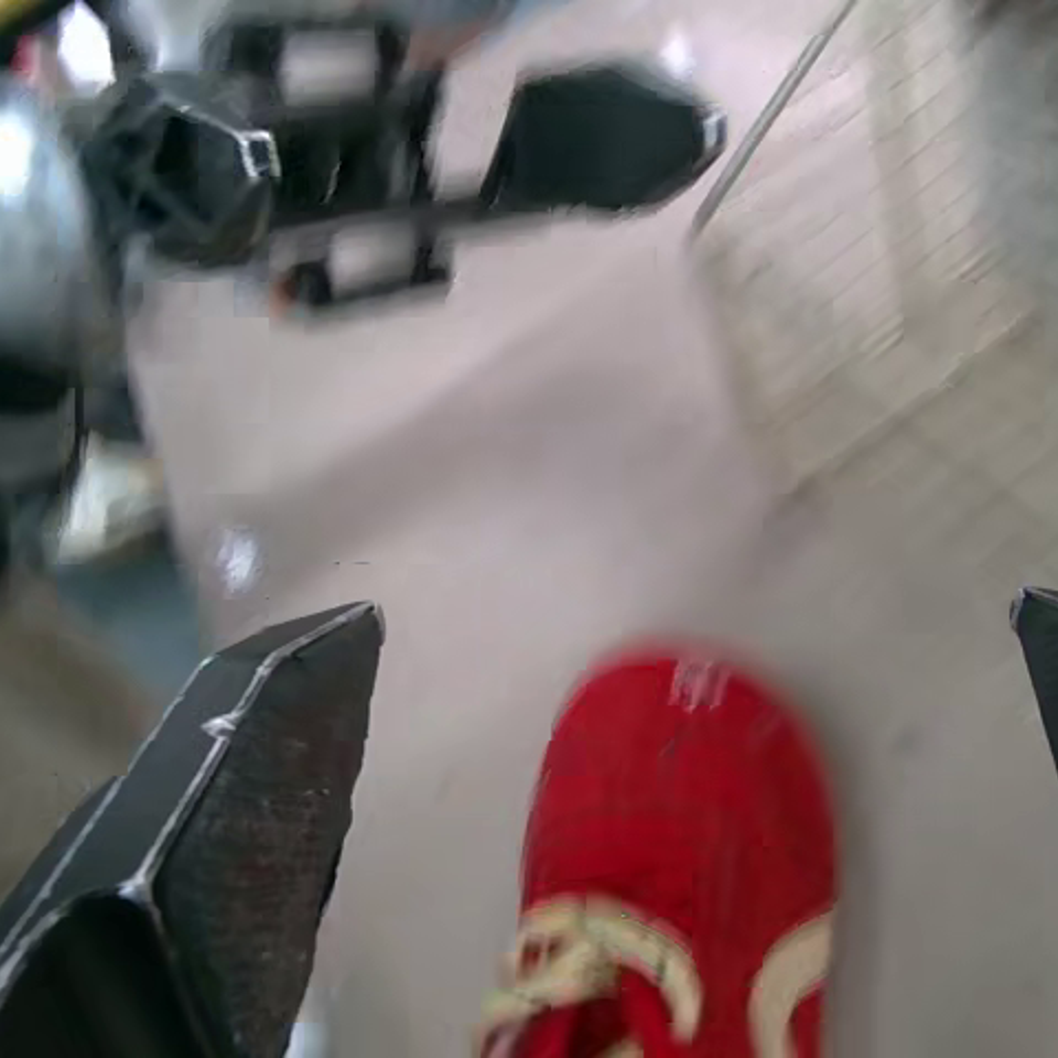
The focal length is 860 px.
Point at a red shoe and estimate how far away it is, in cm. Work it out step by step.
Position in the image: (677, 849)
Opposite edges: (525, 854), (834, 854)
Apparent size = 834 - 525 = 309 px
True size ≈ 7.5 cm
Distance = focal length × true size / apparent size = 860 × 7.5 / 309 = 20.9 cm
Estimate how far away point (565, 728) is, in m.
0.238
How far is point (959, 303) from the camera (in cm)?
28.5
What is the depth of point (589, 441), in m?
0.349
